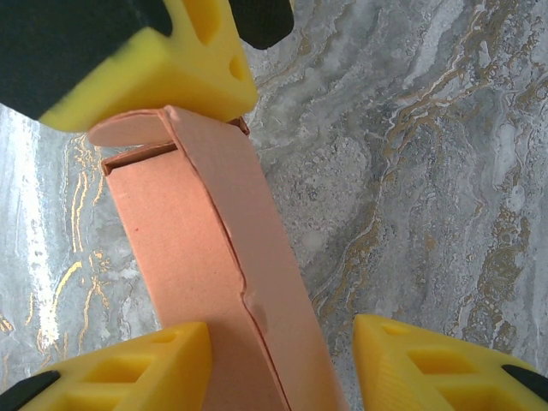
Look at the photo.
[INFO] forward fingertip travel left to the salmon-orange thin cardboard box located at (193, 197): 10 millimeters
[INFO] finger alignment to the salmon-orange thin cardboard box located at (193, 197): Left: 22 millimeters, then up: 37 millimeters
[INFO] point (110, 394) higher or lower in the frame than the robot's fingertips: Lower
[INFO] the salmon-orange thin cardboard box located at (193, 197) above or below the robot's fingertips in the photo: Above
